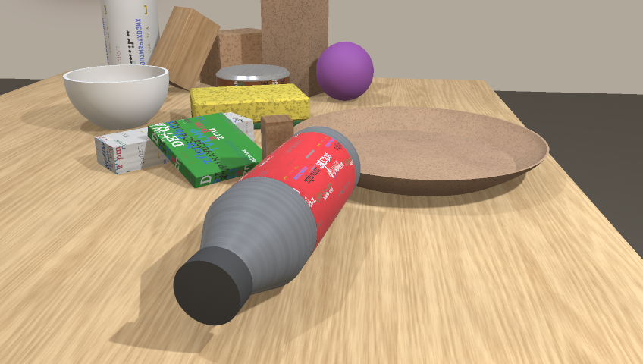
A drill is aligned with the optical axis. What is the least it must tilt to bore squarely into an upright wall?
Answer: about 21°
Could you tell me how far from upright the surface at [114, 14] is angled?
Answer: about 0°
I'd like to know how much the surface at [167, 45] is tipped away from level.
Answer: about 58°
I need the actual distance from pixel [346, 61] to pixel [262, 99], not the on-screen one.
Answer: about 0.13 m
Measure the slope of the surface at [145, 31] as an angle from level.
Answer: about 90°
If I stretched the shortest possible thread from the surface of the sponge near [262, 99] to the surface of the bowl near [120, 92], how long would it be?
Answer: about 0.02 m
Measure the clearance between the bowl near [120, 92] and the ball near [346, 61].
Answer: about 0.17 m
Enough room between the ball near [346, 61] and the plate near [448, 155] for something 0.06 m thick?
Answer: yep
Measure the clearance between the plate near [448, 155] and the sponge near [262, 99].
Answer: about 0.04 m
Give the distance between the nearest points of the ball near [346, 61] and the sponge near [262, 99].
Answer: about 0.04 m
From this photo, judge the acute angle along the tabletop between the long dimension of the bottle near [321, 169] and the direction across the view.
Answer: about 74°
